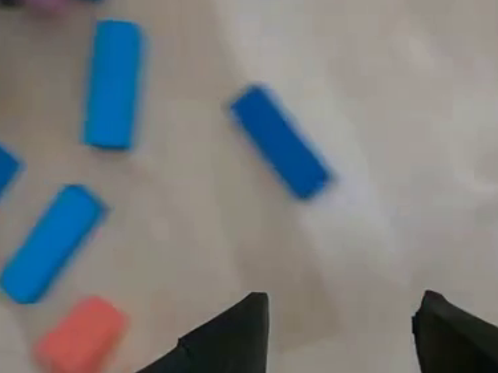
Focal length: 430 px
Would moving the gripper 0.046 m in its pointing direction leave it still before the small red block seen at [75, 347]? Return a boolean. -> true
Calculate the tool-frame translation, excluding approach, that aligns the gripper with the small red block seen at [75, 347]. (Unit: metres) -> Aligning the claw with the small red block seen at [75, 347] in gripper coordinates takes 0.141 m left and 0.088 m down.
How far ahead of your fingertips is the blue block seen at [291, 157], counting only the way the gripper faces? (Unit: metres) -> The blue block seen at [291, 157] is 0.149 m ahead.
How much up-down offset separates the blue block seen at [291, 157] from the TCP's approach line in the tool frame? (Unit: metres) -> Moving 0.011 m up aligns it.
